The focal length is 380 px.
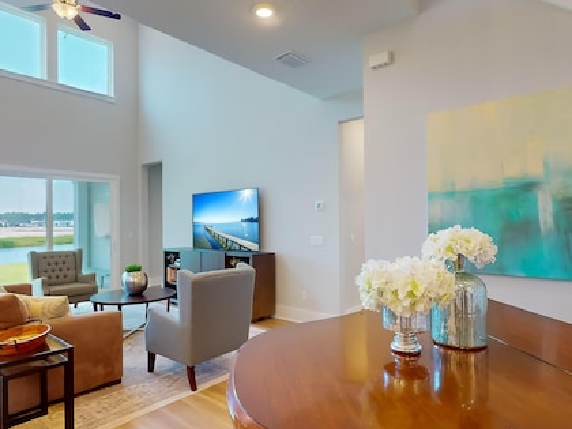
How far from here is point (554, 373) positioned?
3.45ft

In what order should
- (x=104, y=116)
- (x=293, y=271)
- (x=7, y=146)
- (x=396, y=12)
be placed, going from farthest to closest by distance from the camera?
(x=104, y=116), (x=7, y=146), (x=293, y=271), (x=396, y=12)

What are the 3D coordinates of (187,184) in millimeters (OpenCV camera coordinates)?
(-1680, -506, 6370)

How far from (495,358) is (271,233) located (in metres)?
4.00

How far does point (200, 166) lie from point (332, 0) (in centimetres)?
405

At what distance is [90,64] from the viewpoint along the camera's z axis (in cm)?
696

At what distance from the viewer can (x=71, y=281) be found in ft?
18.5

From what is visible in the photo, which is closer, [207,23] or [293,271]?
[207,23]

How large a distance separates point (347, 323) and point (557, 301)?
4.82 ft

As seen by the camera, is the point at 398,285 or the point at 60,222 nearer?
the point at 398,285

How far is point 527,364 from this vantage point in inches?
44.2

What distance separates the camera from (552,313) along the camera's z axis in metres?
2.23

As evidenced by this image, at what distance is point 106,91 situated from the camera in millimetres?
7135

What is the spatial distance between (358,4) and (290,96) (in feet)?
7.71

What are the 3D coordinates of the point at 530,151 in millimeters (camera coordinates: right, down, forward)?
(1453, -372, 2256)

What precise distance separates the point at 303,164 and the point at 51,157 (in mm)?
4441

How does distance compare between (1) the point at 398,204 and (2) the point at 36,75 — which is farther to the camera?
(2) the point at 36,75

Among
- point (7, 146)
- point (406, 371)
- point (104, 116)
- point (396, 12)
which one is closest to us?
point (406, 371)

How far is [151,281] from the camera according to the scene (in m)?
7.52

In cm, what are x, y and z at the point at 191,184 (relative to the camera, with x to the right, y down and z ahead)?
(-159, -50, 629)

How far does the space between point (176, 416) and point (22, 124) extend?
5.68m

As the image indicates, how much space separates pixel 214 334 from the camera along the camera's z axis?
298 cm

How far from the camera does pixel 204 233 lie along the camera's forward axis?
578cm
